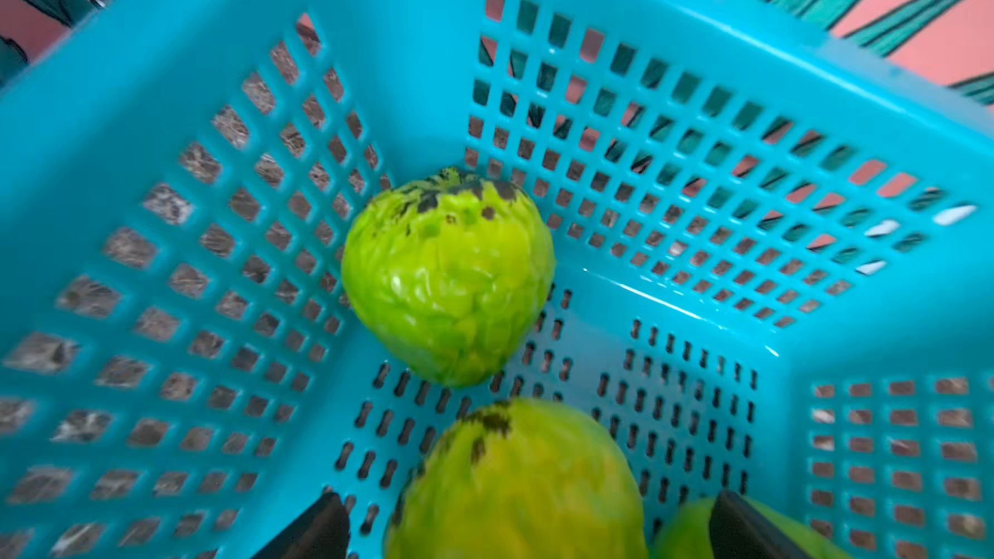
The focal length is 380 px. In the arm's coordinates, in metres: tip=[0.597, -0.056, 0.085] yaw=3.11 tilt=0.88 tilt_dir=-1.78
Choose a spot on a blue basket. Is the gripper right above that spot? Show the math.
Blue basket: pixel (868, 334)
Going straight down, the gripper lands at: (525, 511)
Gap right in the picture ≈ 0.144 m
Gap up in the picture ≈ 0.056 m
Picture right, in the arm's axes = (cos(yaw), sin(yaw)) = (cos(3.11), sin(3.11)) = (-1.000, 0.032)
Picture up, in the arm's axes = (-sin(yaw), cos(yaw)) = (-0.032, -1.000)
Move = gap right * picture right + gap up * picture up = 0.144 * (-1.000, 0.032) + 0.056 * (-0.032, -1.000) = (-0.146, -0.051) m
New position = tip + move = (0.597, -0.056) + (-0.146, -0.051) = (0.451, -0.107) m
Length of the move = sqrt((-0.146)^2 + (-0.051)^2) = 0.155 m
Lined up (within 0.02 m)? 0.155 >= 0.02, so no
